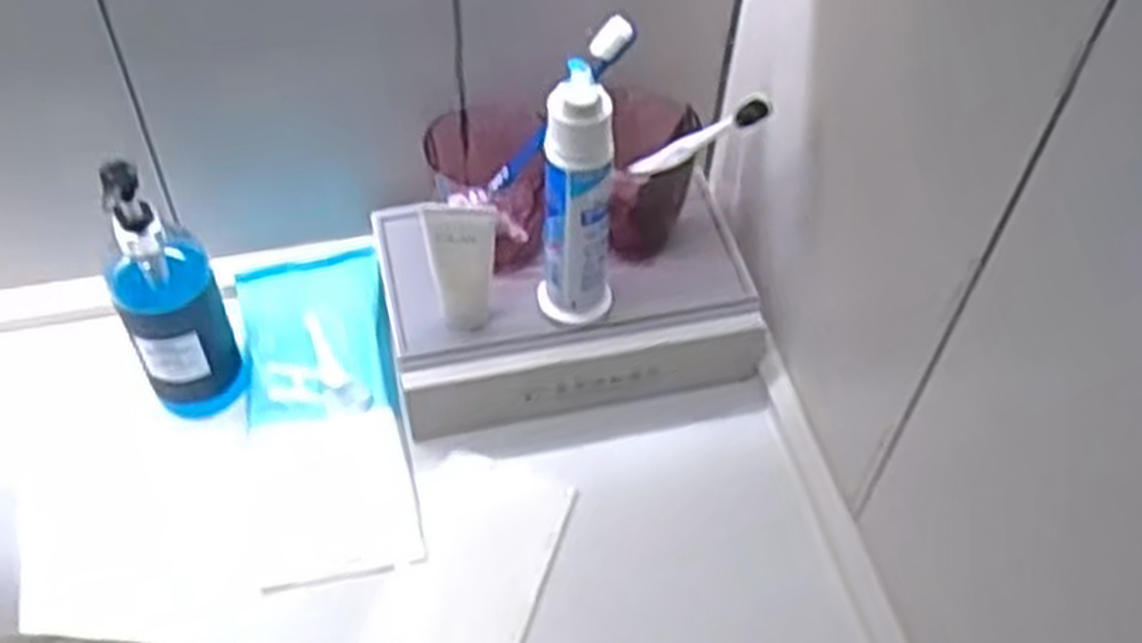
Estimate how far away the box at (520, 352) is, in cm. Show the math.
Opposite edges: (390, 324), (743, 258)
Actual span ≈ 25.1 cm
Apparent span = sqrt((743 - 390)^2 + (324 - 258)^2) = 359 px
Focal length ≈ 1110 px
Depth = focal length * actual span / apparent span = 1110 * 25.1 / 359 = 77.6 cm
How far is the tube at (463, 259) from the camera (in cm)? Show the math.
Opposite edges: (461, 205), (453, 329)
Actual span ≈ 7.7 cm
Apparent span = sqrt((461 - 453)^2 + (329 - 205)^2) = 124 px
Depth = focal length * actual span / apparent span = 1110 * 7.7 / 124 = 68.9 cm
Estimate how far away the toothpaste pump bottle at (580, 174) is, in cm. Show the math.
Opposite edges: (575, 57), (575, 324)
Actual span ≈ 16.3 cm
Apparent span = 324 - 57 = 267 px
Depth = focal length * actual span / apparent span = 1110 * 16.3 / 267 = 67.8 cm
